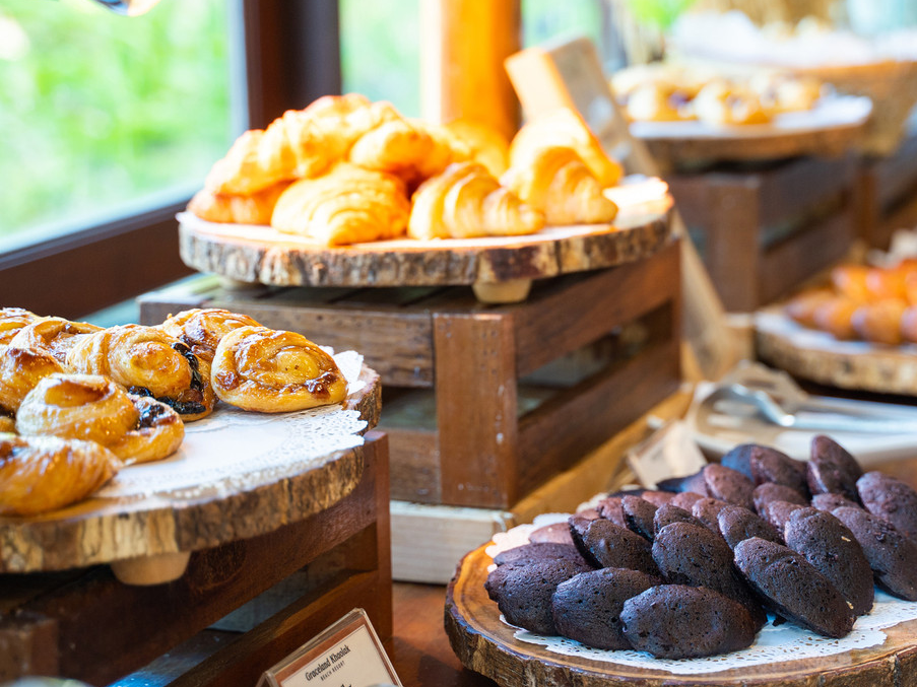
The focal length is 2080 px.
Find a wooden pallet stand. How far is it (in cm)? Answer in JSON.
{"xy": [485, 366], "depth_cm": 146.0}
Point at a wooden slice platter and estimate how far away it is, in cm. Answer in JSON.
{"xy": [435, 254], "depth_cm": 143.1}
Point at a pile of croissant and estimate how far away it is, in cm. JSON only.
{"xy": [407, 176], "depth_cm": 152.6}
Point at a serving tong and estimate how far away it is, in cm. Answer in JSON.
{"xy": [856, 413], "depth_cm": 181.7}
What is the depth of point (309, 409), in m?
1.22
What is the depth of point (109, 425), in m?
1.13
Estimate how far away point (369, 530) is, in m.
1.30
